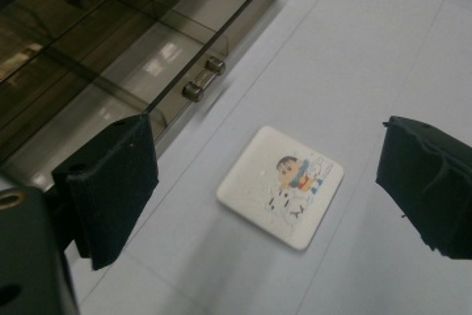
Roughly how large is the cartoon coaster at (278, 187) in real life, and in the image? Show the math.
Actual size ≈ 5.7 cm
Edges: (238, 159), (324, 211)
Size in the image = sqrt((324 - 238)^2 + (211 - 159)^2) = 100 px
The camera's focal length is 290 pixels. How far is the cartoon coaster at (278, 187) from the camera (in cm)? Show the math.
Depth = focal length * actual size / size in the image = 290 * 5.7 / 100 = 16.5 cm
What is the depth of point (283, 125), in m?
0.186
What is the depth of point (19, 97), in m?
0.182
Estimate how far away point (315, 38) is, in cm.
22.1
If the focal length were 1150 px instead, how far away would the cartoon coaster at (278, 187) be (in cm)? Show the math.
Depth = focal length * actual size / size in the image = 1150 * 5.7 / 100 = 65.5 cm
